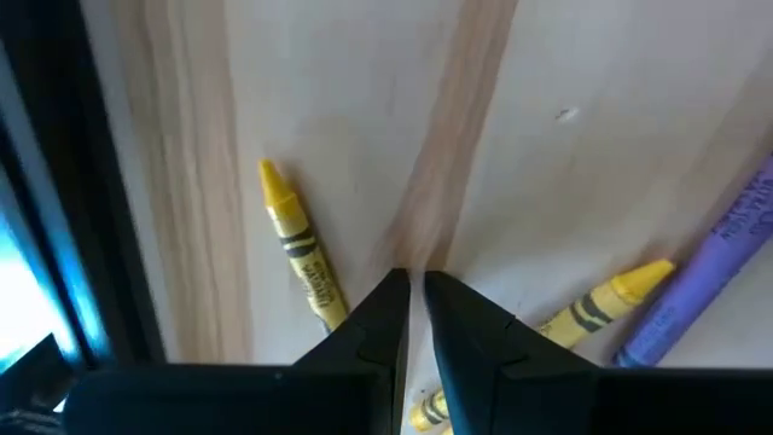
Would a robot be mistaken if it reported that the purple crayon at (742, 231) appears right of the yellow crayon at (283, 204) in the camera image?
no
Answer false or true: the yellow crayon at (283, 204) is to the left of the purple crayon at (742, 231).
true
